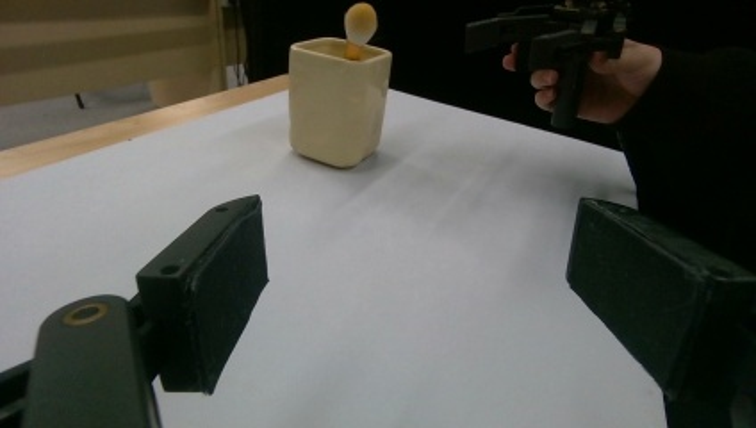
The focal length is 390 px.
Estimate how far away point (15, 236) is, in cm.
26.8
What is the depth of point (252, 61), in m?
1.428
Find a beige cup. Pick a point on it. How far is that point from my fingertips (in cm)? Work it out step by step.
Where the fingertips would meet: at (412, 221), depth ≈ 11.2 cm
Beige cup: at (337, 84), depth ≈ 35.3 cm
Forward = object depth − fingertip depth = 35.3 − 11.2 = 24.1 cm
Right of the fingertips ≈ -4.7 cm
Down from the fingertips ≈ -12.0 cm
Total distance = √(forward² + right² + down²) = √(24.1² + (-4.7)² + (-12.0)²) = 27.3 cm
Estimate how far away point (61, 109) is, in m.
1.894
